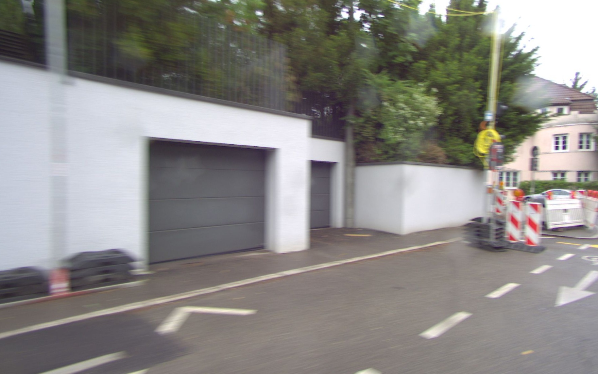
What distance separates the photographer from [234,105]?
625 centimetres

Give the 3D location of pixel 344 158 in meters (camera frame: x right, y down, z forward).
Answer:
(1.50, -0.88, 10.93)

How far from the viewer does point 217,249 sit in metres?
6.49

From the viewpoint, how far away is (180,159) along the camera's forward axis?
5.96m

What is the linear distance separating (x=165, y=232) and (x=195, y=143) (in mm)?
1604

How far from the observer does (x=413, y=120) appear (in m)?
10.1

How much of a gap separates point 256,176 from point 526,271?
5396mm

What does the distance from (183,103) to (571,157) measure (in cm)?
3429

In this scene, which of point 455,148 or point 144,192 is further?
point 455,148

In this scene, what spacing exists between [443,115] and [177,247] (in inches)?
377

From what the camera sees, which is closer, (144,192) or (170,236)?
(144,192)

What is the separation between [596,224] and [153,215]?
1529 cm

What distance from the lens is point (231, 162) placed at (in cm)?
663

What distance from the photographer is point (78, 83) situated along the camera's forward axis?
4.63 m

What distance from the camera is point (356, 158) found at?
1201cm

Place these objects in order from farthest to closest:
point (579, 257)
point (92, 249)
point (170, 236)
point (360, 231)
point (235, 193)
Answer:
point (360, 231)
point (579, 257)
point (235, 193)
point (170, 236)
point (92, 249)

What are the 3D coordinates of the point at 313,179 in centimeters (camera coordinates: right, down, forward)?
(48, -23, 1079)

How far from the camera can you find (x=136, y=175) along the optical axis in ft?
16.9

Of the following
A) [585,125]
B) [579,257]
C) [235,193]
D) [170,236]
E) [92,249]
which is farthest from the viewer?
[585,125]

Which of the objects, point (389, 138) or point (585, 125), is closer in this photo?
point (389, 138)

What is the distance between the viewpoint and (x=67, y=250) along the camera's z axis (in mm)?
4550

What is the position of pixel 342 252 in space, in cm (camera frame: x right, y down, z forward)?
(92, 133, 705)

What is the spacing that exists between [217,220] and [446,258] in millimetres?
4715
